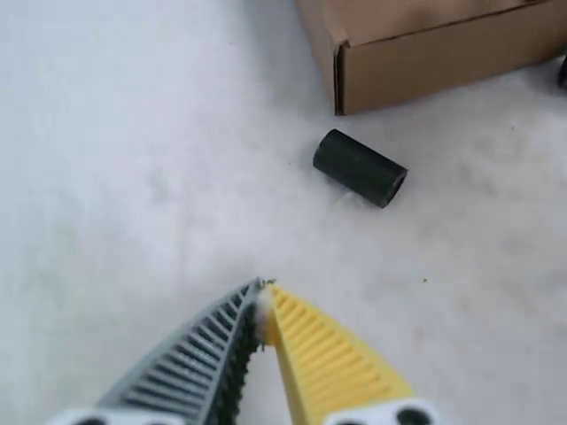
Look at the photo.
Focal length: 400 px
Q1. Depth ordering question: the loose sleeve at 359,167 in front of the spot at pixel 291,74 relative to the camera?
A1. Yes.

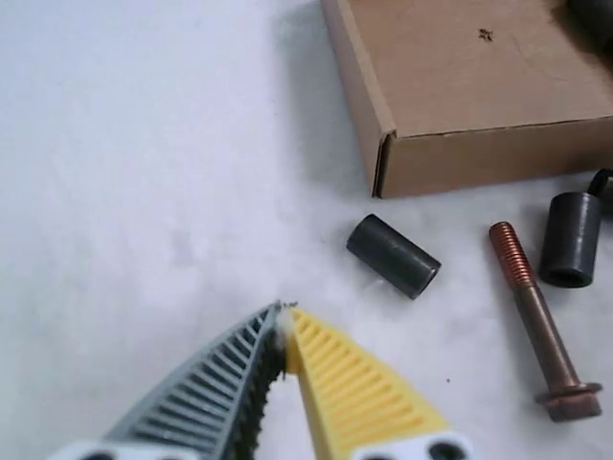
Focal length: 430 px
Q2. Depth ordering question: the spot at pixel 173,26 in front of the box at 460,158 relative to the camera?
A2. No.

